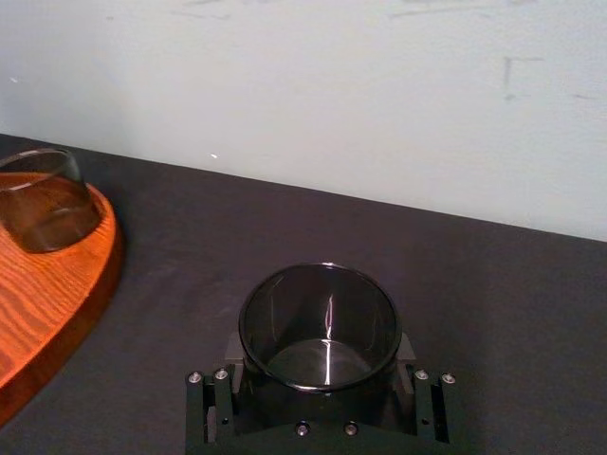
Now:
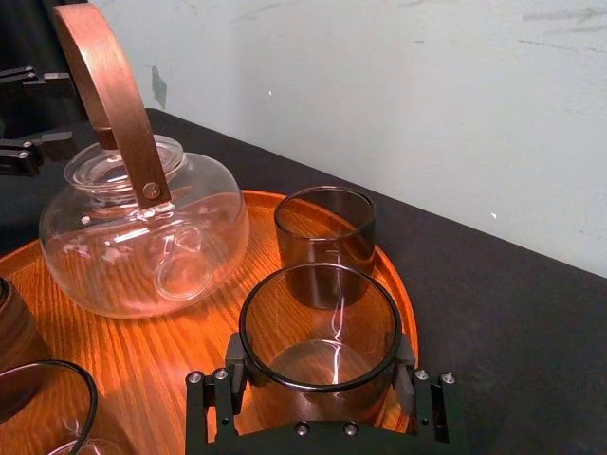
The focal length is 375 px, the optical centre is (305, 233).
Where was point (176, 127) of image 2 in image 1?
out of view
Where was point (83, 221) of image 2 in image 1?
out of view
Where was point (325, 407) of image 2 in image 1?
moved
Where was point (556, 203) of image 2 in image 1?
[246, 140]
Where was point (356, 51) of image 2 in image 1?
[69, 34]
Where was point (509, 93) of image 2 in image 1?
[187, 58]
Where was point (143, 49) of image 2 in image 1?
out of view
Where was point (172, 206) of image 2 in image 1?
out of view
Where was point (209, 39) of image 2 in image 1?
out of view
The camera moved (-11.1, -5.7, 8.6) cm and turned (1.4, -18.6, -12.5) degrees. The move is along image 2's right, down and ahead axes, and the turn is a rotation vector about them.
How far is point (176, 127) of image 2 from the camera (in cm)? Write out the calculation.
In image 1: out of view, so can't triangulate
Estimated depth ≈ 67.2 cm
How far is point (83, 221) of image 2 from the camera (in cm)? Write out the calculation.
In image 1: out of view, so can't triangulate
Estimated depth ≈ 23.5 cm
